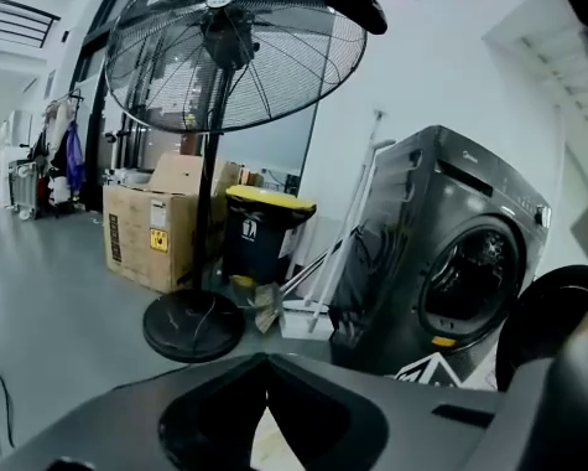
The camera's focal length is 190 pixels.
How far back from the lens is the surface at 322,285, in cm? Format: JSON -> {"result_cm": 105.4}
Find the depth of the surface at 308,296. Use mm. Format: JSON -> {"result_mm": 830}
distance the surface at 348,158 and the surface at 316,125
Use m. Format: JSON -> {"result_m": 0.270}
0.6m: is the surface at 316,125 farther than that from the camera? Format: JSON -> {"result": true}
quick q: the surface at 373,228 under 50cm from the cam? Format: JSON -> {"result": false}
